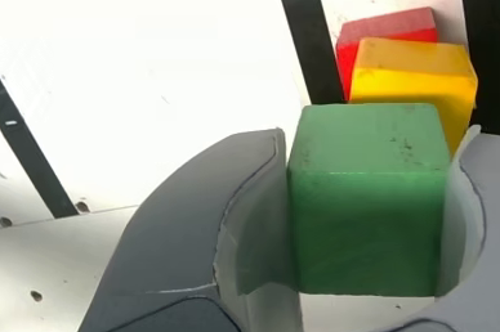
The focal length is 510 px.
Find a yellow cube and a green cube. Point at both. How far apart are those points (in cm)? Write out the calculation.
Yellow cube: at (410, 72), depth ≈ 16.3 cm
Green cube: at (367, 162), depth ≈ 11.7 cm
Gap in the image plane ≈ 3.7 cm
Depth gap = 16.3 − 11.7 = 4.6 cm
Distance = √(gap in the image plane² + depth gap²) = √(3.7² + 4.6²) = 5.9 cm
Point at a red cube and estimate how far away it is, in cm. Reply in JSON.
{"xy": [413, 25], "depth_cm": 20.4}
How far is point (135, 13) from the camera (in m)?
0.250
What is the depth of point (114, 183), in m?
0.307
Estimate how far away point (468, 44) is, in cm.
23.0
